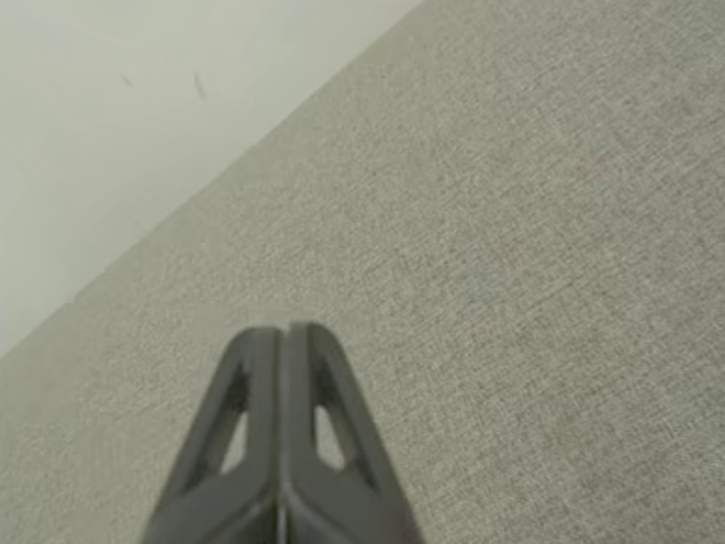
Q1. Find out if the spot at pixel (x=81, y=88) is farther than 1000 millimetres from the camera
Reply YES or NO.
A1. NO

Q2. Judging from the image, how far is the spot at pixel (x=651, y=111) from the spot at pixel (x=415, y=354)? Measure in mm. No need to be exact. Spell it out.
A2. one hundred three millimetres

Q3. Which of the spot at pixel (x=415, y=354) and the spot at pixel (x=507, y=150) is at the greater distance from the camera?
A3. the spot at pixel (x=507, y=150)

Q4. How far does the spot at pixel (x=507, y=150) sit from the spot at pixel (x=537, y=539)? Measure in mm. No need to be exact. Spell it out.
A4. one hundred fifty-seven millimetres

